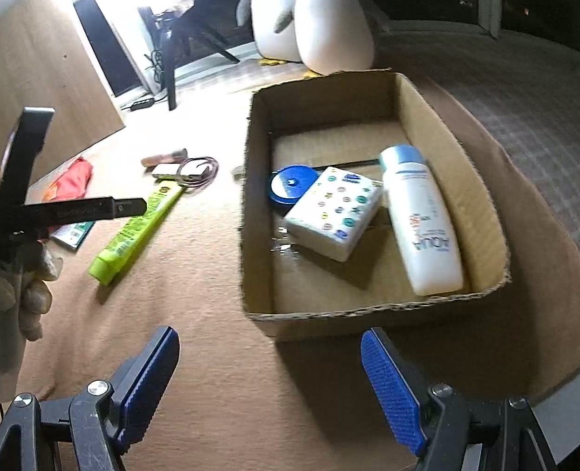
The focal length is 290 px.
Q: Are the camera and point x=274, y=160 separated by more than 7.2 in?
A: Yes.
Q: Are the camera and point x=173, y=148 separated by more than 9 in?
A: Yes.
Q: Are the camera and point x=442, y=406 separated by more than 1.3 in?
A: Yes.
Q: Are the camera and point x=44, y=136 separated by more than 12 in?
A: No.
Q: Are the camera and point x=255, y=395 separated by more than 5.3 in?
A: Yes.
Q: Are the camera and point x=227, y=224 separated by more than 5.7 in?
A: Yes.
